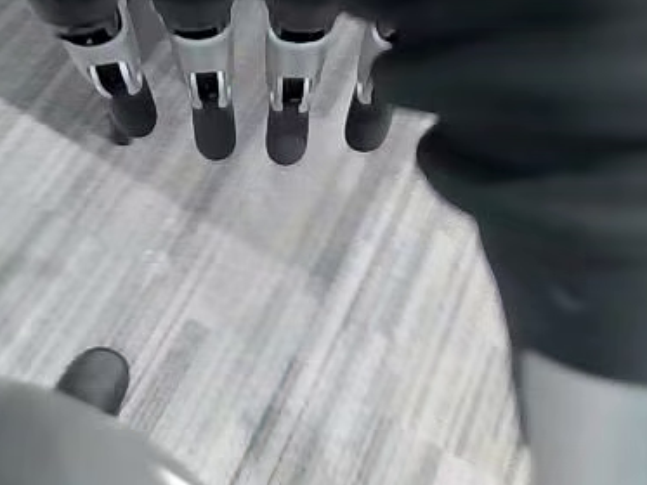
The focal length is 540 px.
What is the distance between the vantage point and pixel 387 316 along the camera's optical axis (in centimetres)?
68.9

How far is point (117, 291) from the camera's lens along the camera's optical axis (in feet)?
1.942

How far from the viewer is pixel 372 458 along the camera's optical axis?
638 millimetres

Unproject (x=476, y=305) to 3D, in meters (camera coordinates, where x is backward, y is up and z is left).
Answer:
(-0.733, -0.081, -0.195)

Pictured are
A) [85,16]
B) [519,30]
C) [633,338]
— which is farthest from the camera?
[85,16]

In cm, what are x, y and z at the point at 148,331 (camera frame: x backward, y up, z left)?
(-59.4, -10.1, 19.7)

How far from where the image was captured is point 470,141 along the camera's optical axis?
7.4 centimetres

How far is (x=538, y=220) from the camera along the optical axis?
76mm

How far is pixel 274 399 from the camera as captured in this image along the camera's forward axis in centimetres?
62.4

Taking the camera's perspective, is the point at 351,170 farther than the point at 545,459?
Yes

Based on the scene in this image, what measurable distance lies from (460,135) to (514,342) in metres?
0.044

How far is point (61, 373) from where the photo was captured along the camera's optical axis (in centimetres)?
55.8

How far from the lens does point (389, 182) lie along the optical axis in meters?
0.737

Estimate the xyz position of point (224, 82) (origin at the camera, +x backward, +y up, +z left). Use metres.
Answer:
(-0.181, 0.056, 0.034)

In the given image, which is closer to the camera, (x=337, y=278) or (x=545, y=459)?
(x=545, y=459)

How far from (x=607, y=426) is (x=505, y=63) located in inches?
2.46

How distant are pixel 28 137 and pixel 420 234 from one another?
19.85 inches

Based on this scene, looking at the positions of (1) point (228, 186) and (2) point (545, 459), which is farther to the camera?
(1) point (228, 186)

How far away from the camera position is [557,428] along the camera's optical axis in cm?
9.9

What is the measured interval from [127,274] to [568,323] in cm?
57.5

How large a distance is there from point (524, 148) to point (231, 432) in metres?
0.591

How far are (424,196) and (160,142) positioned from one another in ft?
1.170

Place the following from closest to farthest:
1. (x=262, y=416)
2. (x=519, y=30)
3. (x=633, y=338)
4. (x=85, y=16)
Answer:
(x=519, y=30), (x=633, y=338), (x=85, y=16), (x=262, y=416)
